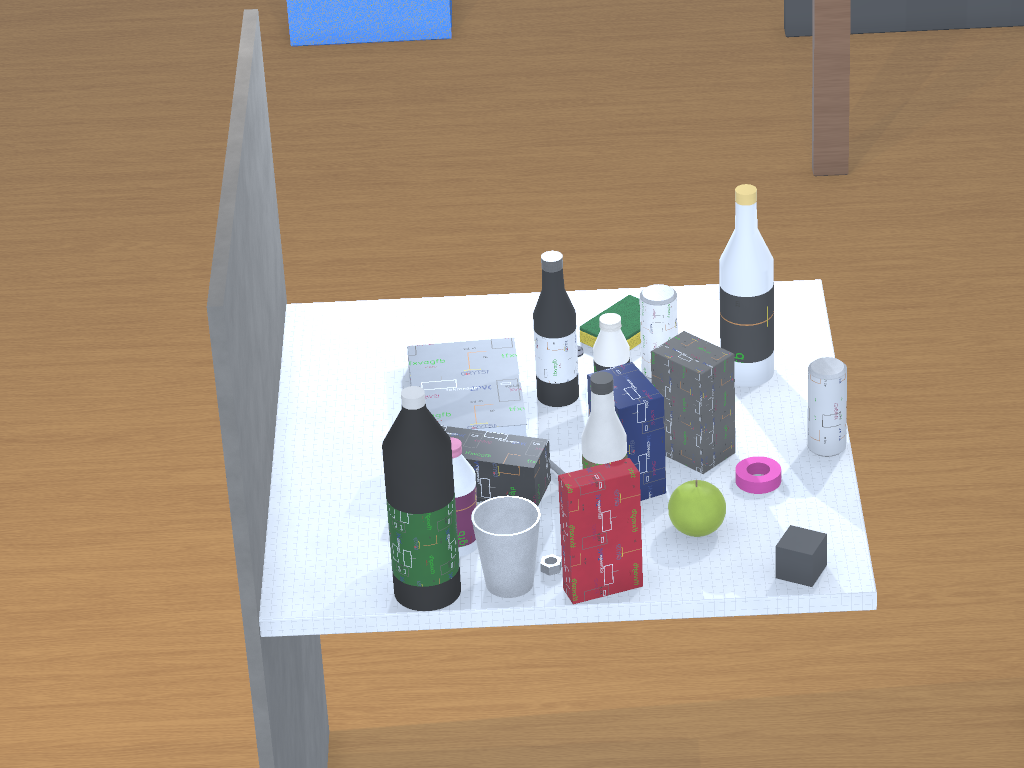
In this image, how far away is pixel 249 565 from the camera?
415.5 cm

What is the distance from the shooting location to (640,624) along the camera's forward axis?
217.90 inches

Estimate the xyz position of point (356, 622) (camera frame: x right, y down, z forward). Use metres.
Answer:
(-0.202, 0.310, 4.219)

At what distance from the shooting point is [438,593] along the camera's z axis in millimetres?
4202

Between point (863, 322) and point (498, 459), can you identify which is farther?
point (863, 322)

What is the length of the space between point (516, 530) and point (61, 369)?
88.08 inches

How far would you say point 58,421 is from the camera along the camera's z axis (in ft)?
20.15

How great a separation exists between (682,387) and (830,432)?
21.8 centimetres

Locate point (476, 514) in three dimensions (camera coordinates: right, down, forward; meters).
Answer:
(-0.046, 0.169, 4.211)

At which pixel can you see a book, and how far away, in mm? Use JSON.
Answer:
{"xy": [471, 384], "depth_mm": 4593}

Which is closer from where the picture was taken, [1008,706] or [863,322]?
[1008,706]

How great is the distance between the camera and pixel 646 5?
24.559 ft

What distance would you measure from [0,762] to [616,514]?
5.142ft

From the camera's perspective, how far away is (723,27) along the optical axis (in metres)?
7.38

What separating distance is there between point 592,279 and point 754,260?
1.98 meters

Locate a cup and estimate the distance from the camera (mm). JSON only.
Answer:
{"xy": [507, 543], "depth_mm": 4167}

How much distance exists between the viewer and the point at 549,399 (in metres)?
4.60

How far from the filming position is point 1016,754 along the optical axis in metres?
5.20

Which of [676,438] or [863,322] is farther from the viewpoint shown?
[863,322]
